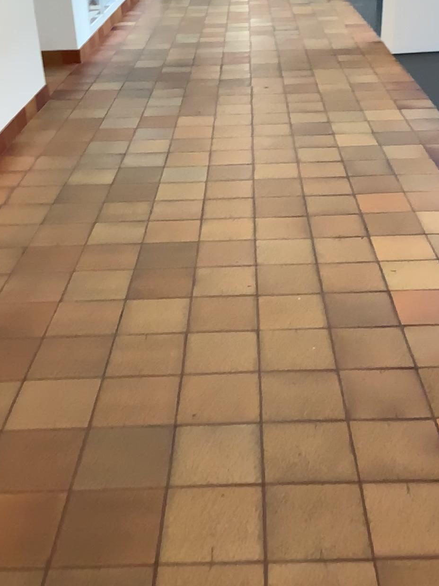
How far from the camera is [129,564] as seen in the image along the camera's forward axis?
5.99ft

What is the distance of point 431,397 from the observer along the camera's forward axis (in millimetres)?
2304

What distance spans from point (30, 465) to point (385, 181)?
2.43m

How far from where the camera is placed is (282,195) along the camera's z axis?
147 inches

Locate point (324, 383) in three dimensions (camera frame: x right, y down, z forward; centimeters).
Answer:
(33, 28, 240)

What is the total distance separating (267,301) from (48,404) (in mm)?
903

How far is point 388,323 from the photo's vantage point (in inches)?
106

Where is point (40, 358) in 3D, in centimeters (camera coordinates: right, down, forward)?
(-60, 22, 259)

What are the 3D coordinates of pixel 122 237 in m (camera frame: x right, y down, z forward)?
(-0.43, -0.25, 3.38)

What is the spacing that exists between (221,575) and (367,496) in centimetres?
43

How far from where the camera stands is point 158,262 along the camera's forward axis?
10.4 feet

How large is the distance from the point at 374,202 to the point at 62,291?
157cm

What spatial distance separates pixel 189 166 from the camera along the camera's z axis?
13.6ft

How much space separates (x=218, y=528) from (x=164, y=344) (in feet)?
2.81

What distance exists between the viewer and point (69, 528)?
193 centimetres

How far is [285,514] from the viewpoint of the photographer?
6.33 ft

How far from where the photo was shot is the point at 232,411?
7.55ft
